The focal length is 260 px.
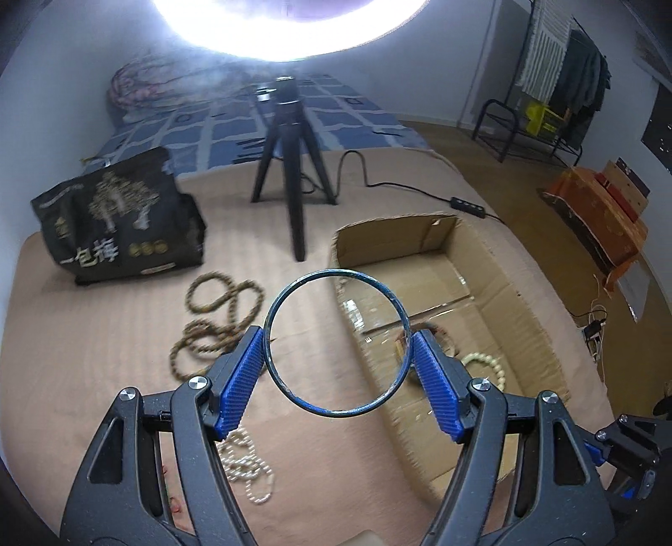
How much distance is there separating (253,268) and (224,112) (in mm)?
646

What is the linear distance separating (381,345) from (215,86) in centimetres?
100.2

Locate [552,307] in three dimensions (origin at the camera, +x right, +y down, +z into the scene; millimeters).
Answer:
(336, 66, 295)

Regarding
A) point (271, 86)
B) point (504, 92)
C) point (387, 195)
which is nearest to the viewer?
point (271, 86)

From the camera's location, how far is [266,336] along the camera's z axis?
0.115 m

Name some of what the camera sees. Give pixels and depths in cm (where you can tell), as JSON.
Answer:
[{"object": "cardboard box", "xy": [496, 261], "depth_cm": 24.8}, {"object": "pearl strand", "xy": [248, 471]}, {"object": "dark blue bangle", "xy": [275, 303]}, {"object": "blanket", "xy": [105, 336]}]

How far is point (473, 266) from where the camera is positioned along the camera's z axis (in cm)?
27.7

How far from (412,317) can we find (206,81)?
100.3cm

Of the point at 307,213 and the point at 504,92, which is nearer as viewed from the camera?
the point at 307,213

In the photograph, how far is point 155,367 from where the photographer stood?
0.649 feet

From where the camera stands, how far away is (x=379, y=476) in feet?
0.535

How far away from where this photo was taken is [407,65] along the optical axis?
4.119 ft

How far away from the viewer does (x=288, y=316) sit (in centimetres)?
25.6

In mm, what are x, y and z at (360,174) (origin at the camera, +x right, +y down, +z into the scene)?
(41, -160, 435)

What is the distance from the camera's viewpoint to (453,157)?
1322 mm

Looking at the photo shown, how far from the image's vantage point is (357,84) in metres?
1.306

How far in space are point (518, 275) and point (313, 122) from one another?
0.592m

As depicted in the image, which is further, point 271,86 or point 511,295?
point 511,295
